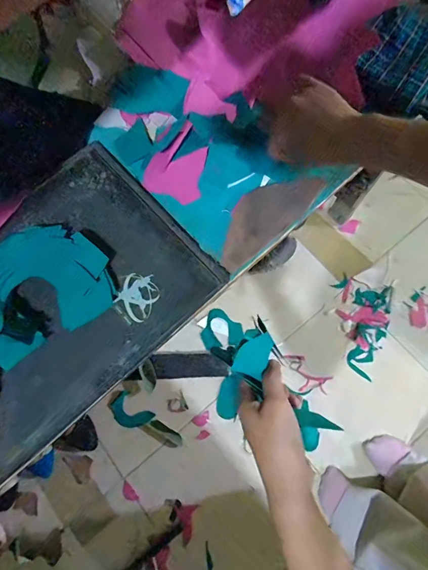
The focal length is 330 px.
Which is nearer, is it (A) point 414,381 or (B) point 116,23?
(B) point 116,23

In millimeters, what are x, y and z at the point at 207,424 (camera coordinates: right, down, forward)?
(-17, 377, 897)

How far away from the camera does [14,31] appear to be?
1.389 ft

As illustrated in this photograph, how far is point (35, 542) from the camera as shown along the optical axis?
0.846 meters

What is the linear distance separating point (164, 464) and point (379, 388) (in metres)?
0.614

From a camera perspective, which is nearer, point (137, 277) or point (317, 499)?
point (137, 277)

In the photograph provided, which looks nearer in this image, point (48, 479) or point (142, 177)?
point (142, 177)

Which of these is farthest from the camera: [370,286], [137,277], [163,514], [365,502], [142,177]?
[370,286]

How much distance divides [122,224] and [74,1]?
0.290 meters

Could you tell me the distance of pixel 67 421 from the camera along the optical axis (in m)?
0.333

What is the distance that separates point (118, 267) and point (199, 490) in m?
0.741

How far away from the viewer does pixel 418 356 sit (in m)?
0.931

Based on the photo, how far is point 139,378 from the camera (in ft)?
3.017

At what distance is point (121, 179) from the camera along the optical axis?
0.398 meters

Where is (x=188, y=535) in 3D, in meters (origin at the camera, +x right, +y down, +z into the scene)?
(-0.065, 0.635, 0.843)

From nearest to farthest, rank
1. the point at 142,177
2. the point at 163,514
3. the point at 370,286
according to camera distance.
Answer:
the point at 142,177 → the point at 163,514 → the point at 370,286

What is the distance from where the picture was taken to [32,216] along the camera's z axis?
1.271 feet

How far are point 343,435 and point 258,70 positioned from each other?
863mm

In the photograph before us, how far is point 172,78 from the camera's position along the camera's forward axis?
41.2 cm

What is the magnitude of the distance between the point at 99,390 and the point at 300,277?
2.556 ft

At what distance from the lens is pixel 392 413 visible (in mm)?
891

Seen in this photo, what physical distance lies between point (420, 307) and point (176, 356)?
2.371ft

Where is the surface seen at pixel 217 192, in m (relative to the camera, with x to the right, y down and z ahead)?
(0.004, -0.111, 0.400)
